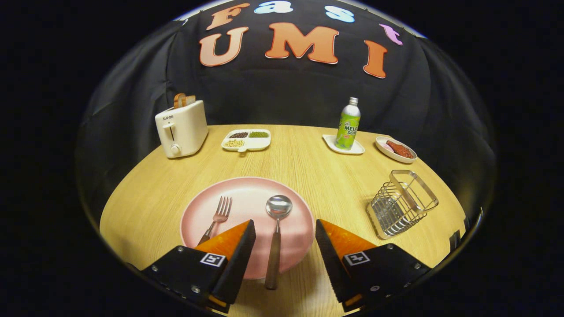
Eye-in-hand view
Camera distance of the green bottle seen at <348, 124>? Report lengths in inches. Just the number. 15.3
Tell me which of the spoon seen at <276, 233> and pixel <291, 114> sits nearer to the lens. spoon seen at <276, 233>
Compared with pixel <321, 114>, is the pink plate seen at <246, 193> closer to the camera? yep
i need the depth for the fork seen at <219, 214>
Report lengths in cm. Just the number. 20.4
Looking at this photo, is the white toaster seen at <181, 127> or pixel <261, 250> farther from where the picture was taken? white toaster seen at <181, 127>
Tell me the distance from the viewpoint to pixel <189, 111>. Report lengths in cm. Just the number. 30.7
